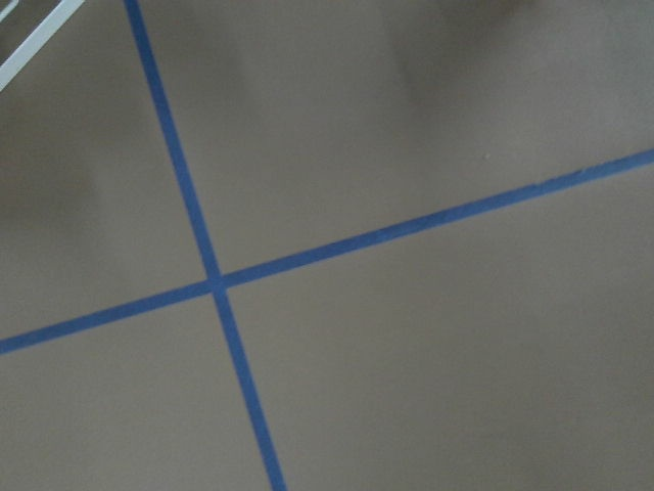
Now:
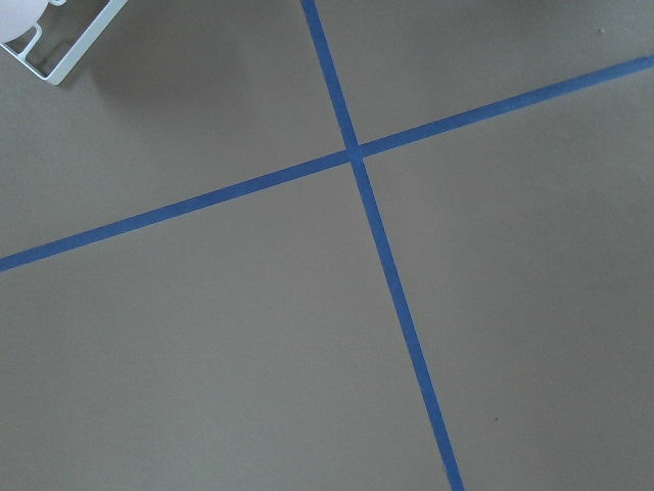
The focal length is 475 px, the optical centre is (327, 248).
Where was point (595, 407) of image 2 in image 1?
out of view
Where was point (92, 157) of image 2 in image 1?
out of view
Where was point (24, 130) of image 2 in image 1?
out of view
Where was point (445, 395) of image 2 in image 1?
out of view
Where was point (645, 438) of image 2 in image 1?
out of view
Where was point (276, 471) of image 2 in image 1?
out of view
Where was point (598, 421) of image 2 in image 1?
out of view
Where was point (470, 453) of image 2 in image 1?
out of view
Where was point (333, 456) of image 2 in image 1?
out of view
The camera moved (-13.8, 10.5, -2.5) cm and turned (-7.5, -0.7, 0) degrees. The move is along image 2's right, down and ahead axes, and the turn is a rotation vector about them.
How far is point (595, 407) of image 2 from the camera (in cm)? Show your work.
In image 1: out of view, so can't triangulate
Estimated depth ≈ 36.7 cm
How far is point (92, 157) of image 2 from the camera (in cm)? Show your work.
In image 1: out of view, so can't triangulate
Estimated depth ≈ 36.5 cm
